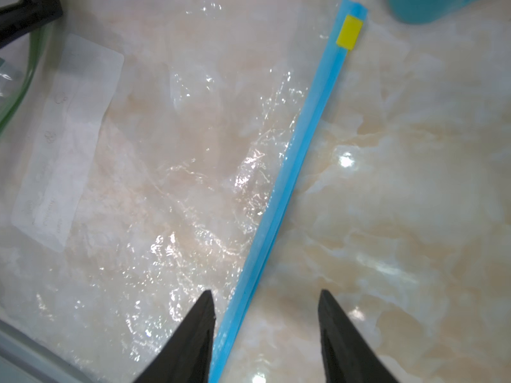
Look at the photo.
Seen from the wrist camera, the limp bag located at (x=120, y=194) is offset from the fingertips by 10.4 cm left.
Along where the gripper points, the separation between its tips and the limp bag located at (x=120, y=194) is 6.5 cm.
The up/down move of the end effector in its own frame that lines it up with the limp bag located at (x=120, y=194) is 1.6 cm up.
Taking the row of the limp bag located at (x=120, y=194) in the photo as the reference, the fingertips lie below it.
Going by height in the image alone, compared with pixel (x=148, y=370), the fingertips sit higher.
